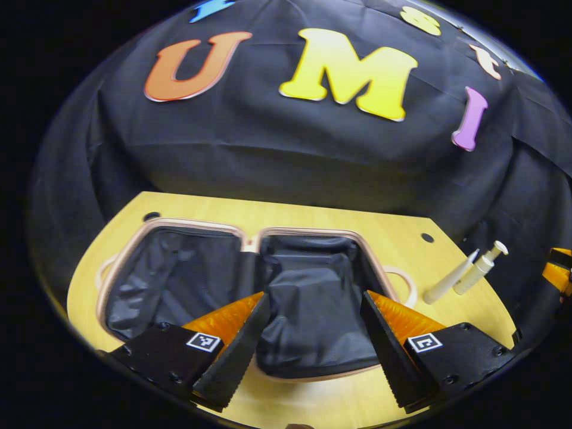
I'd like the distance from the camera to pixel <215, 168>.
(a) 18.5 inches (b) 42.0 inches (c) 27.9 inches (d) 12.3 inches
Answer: a
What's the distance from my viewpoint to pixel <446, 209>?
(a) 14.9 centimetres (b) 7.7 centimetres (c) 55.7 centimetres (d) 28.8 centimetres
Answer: c
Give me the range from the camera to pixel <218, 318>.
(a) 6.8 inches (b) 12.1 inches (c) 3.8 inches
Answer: c
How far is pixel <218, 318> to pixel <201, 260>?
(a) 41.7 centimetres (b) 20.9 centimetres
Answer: b
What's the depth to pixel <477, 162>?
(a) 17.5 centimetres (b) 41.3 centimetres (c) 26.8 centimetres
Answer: b
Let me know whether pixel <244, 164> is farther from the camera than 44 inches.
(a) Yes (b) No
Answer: b
